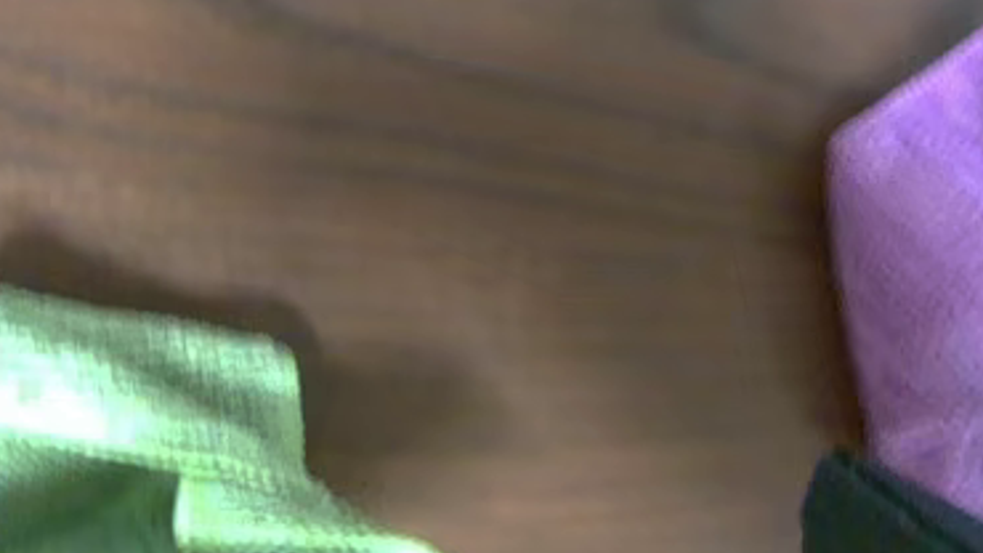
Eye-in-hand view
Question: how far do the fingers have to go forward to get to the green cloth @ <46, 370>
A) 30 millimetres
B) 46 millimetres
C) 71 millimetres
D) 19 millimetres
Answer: C

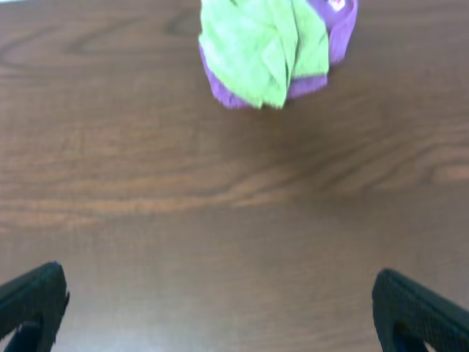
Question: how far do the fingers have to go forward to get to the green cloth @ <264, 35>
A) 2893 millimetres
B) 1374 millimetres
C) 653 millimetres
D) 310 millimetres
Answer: D

